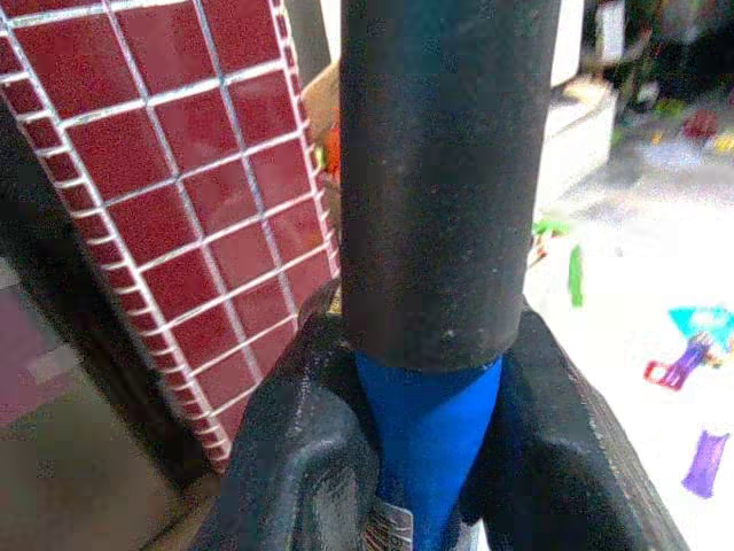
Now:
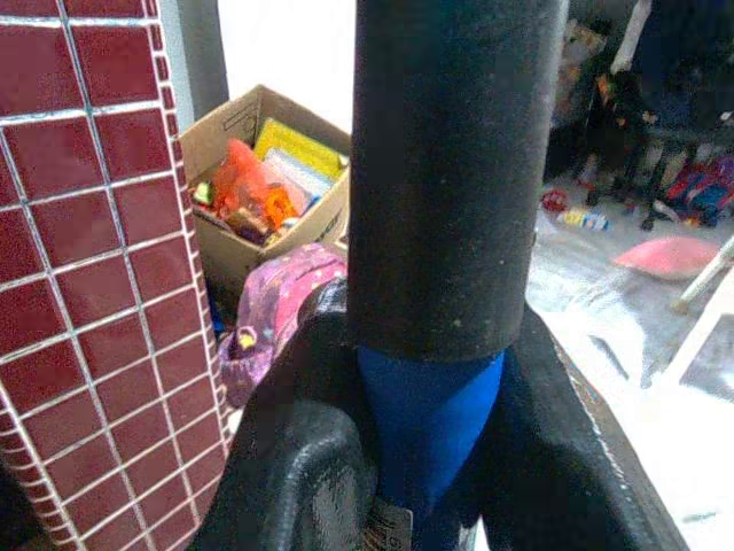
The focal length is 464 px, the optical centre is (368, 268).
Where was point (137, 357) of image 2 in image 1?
[281, 318]
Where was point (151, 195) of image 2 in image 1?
[282, 159]
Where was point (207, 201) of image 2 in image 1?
[322, 164]
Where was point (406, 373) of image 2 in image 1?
on the gripper
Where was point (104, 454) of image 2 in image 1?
hidden
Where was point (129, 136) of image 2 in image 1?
[258, 100]
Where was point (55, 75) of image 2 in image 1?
[191, 48]
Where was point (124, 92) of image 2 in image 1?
[250, 56]
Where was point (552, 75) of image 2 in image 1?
on the gripper
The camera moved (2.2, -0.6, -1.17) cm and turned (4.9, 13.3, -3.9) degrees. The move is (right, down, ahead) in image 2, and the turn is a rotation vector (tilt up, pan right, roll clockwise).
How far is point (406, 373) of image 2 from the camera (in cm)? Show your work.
Same point in image 1: it moves with the camera, so can't triangulate
Depth by eye ≈ 5.8 cm
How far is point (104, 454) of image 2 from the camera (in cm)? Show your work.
Same point in image 1: hidden, so can't triangulate
Depth by eye ≈ 39.5 cm
